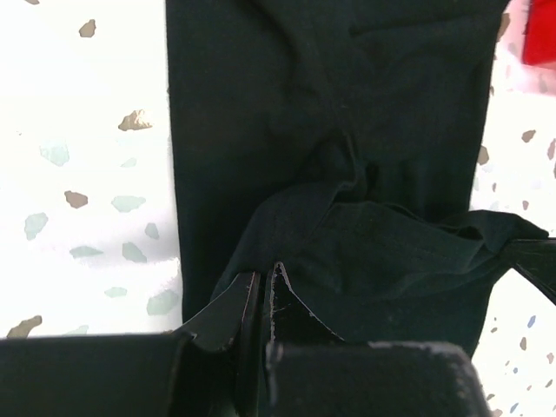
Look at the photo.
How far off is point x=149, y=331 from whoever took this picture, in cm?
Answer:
Around 20.4 centimetres.
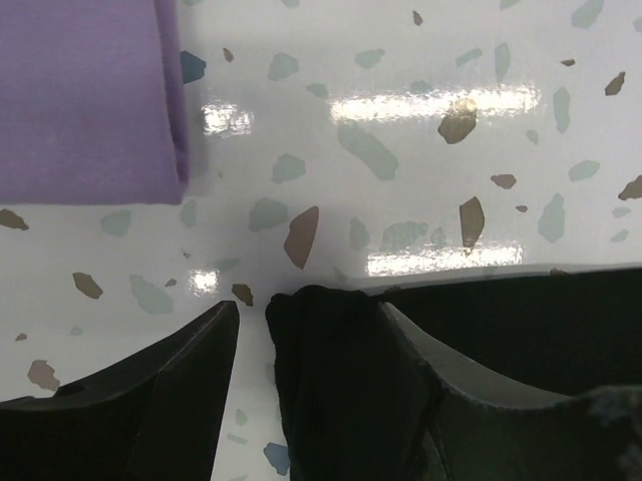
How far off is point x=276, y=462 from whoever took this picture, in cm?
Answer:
Around 19.8 centimetres.
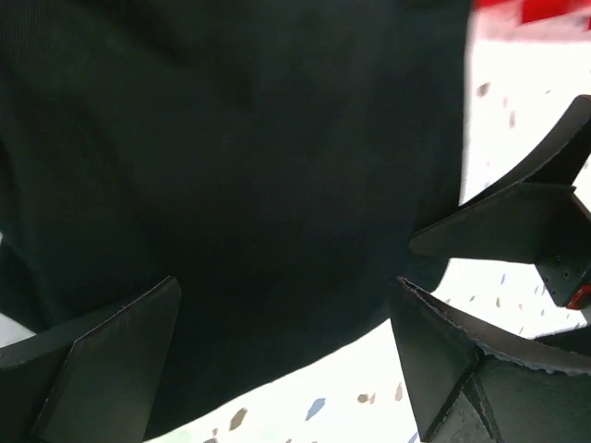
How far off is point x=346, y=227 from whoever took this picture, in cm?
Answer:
Around 21.1 centimetres.
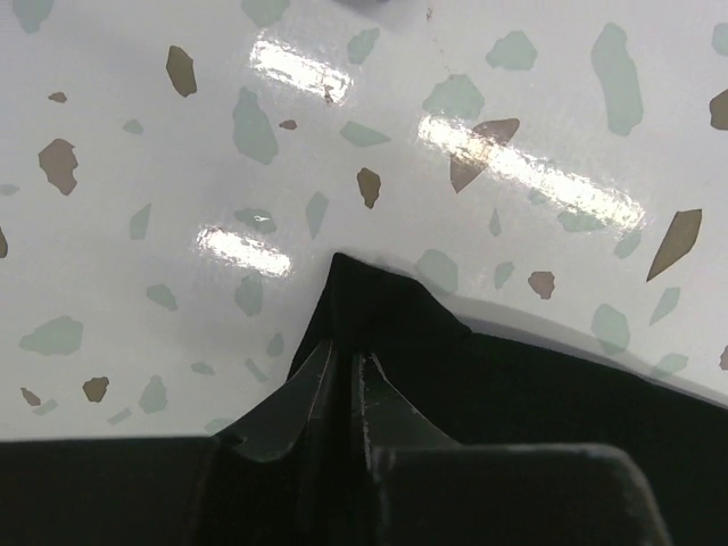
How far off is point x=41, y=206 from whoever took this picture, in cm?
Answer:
Around 14.3 centimetres.
